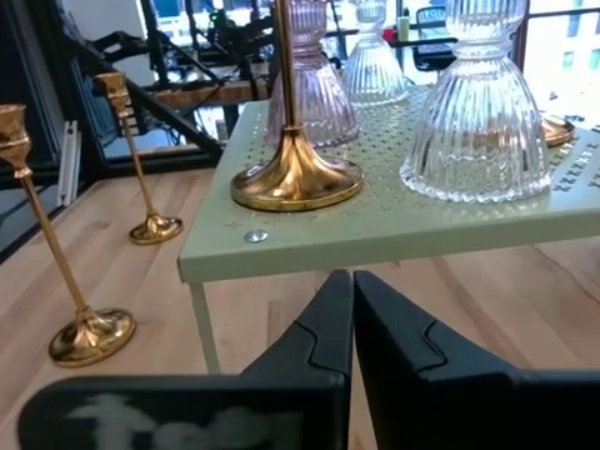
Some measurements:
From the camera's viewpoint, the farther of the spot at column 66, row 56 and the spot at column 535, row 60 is the spot at column 535, row 60.
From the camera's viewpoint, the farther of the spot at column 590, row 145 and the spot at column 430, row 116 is the spot at column 590, row 145.
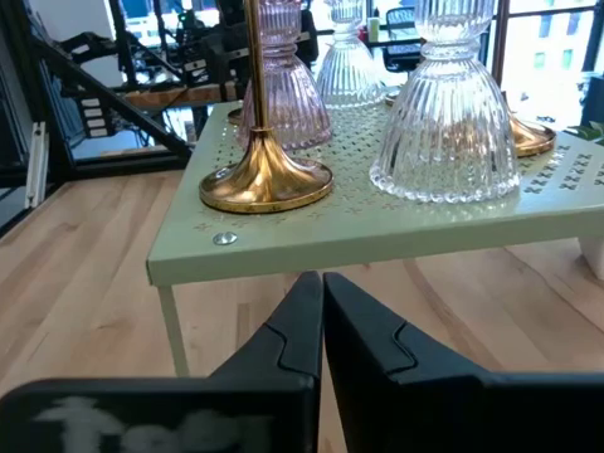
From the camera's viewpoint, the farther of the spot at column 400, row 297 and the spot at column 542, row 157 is the spot at column 400, row 297.
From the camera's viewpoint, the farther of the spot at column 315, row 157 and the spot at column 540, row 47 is the spot at column 540, row 47.
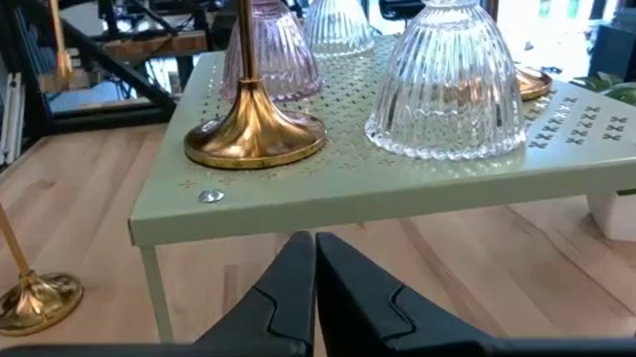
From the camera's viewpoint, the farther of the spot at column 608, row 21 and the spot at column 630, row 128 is the spot at column 608, row 21.
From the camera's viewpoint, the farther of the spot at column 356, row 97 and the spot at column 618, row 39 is the spot at column 618, row 39.
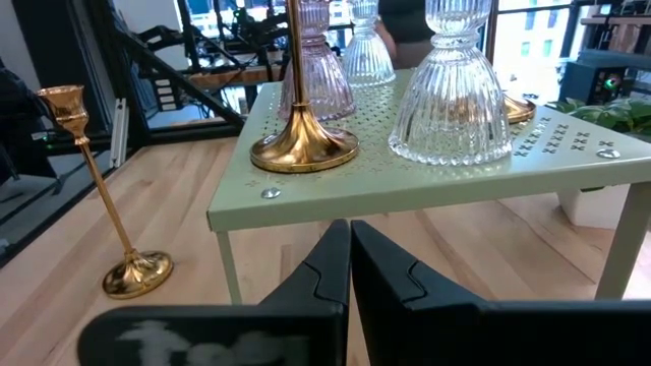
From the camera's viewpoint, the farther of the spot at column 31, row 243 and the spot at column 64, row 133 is the spot at column 64, row 133.
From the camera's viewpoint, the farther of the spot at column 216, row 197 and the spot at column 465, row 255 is the spot at column 465, row 255.
